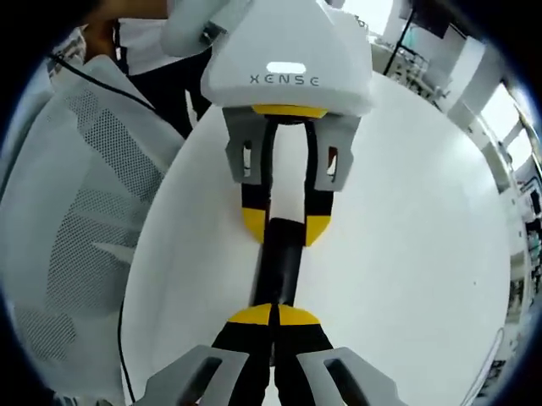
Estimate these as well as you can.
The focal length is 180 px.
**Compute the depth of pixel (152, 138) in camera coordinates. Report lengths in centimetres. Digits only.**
19.0

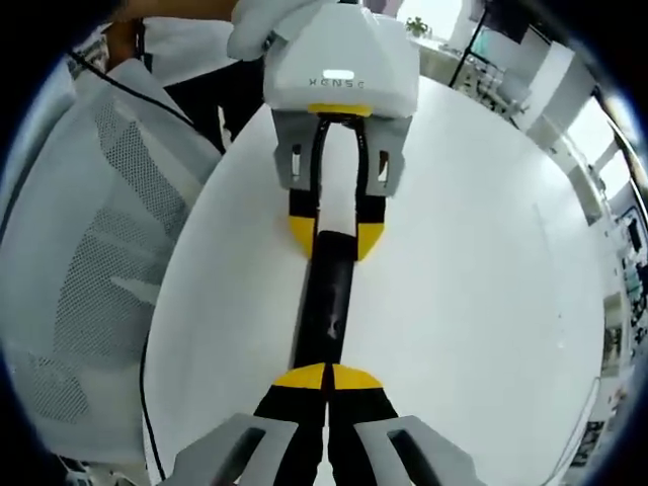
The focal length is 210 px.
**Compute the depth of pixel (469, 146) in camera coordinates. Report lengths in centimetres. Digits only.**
30.6

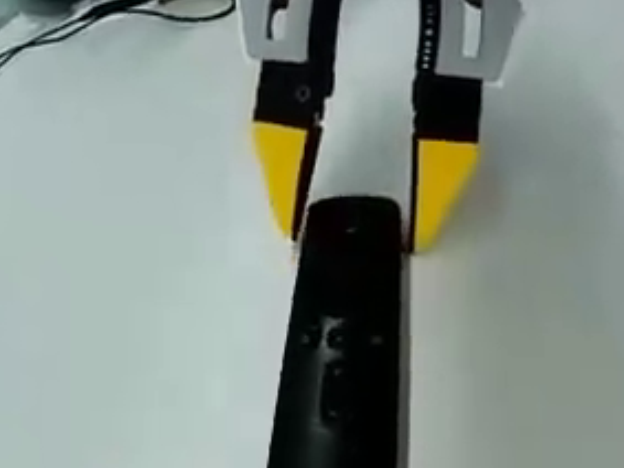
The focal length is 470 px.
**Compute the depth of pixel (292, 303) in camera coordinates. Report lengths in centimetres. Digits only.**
16.5

